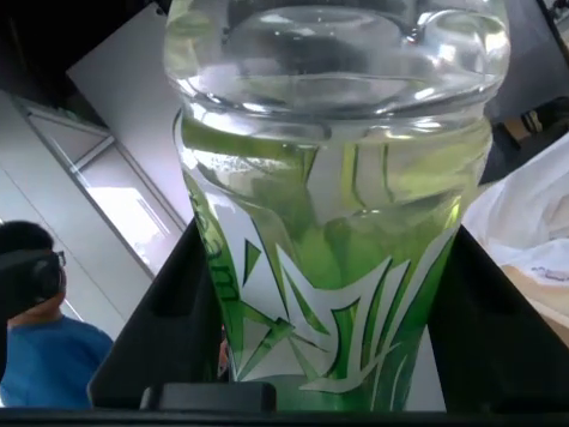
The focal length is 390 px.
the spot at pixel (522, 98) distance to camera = 0.822 m
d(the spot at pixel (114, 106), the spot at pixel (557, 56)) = 3.774 m
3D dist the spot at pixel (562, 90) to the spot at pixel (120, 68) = 3.767 m
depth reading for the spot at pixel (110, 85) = 3.716 m
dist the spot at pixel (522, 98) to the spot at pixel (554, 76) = 0.090 m
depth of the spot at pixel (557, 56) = 0.713 m
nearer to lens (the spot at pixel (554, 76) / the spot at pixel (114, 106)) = The spot at pixel (554, 76)
